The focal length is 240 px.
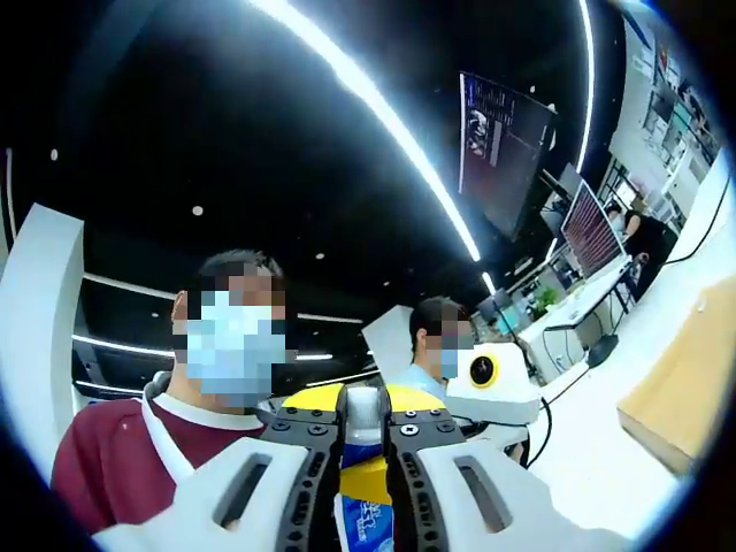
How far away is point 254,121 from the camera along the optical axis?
1.507 m

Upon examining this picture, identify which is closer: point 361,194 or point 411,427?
point 411,427

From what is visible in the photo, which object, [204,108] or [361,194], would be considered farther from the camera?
[361,194]

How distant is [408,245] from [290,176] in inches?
81.00

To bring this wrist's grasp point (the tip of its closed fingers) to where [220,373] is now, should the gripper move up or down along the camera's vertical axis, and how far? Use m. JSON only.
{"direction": "down", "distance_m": 0.062}

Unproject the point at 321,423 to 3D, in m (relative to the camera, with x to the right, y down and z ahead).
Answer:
(-0.015, 0.052, 0.073)

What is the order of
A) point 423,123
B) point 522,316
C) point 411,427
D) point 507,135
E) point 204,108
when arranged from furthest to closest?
point 522,316
point 423,123
point 204,108
point 507,135
point 411,427

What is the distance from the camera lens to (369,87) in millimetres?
1350

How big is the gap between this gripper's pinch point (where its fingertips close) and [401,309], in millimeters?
4840

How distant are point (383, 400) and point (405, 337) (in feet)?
15.653

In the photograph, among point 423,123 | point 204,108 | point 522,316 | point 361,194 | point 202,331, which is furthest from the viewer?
point 522,316

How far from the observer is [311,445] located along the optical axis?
6.0 centimetres

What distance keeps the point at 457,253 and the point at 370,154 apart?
2706 mm

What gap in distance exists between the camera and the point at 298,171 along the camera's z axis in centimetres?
205.5

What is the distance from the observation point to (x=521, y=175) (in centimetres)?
62.5

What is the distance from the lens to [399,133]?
175.5 cm

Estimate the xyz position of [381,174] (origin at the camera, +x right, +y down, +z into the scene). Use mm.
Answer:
(173, -1064, 2387)

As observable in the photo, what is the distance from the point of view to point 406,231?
128.88 inches

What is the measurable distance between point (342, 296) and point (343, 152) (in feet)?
7.941

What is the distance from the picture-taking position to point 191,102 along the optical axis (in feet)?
3.682

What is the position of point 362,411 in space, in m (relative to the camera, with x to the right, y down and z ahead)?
(-0.001, 0.064, 0.102)

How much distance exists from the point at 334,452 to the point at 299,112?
213.1 centimetres

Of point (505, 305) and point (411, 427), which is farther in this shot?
point (505, 305)

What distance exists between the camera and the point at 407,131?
174.8 centimetres

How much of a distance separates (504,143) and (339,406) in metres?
0.846

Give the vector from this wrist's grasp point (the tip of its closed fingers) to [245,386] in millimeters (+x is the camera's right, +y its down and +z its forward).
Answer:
(-158, 82, 123)

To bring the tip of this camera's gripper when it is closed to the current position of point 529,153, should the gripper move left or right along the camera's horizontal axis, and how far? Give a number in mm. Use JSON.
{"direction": "right", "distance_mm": 485}
